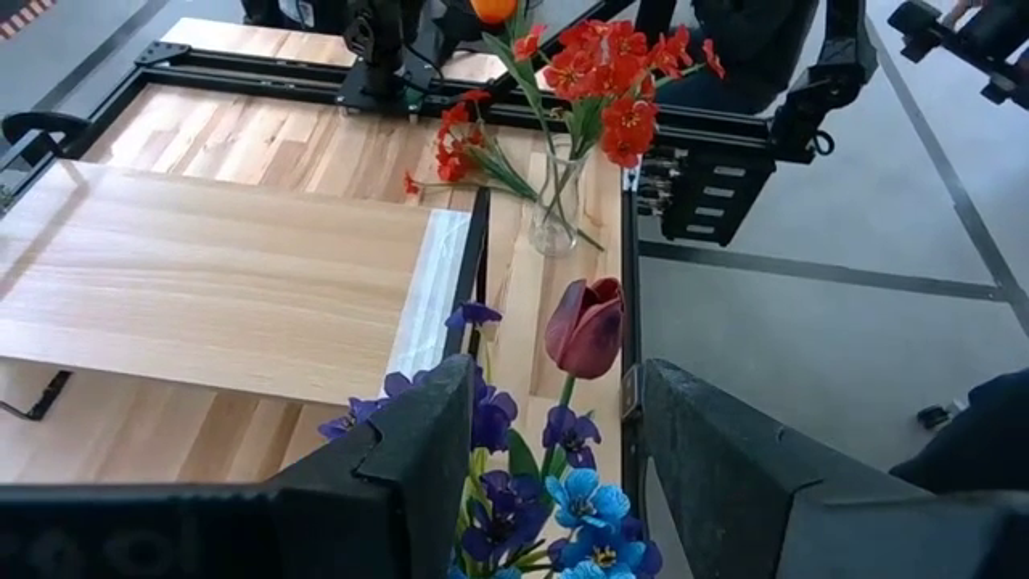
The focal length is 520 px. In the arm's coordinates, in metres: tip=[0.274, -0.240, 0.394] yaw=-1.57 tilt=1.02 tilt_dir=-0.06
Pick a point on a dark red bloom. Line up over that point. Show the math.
Dark red bloom: pixel (584, 327)
Where the gripper would land: (507, 544)
Offset right in the picture ~ 0.027 m
Offset up in the picture ~ 0.075 m
Picture right, in the arm's axes = (cos(yaw), sin(yaw)) = (cos(-1.57), sin(-1.57)) = (0.001, -1.000)
Picture up, in the arm's axes = (-sin(yaw), cos(yaw)) = (1.000, 0.001)
Move = offset right * picture right + offset up * picture up = 0.027 * (0.001, -1.000) + 0.075 * (1.000, 0.001) = (0.075, -0.027) m
Goal = tip + move = (0.274, -0.240) + (0.075, -0.027) = (0.349, -0.267) m
Length of the move = sqrt(0.075**2 + (-0.027)**2) = 0.080 m
Lined up already (within 0.02 m)? 0.080 >= 0.02, so no
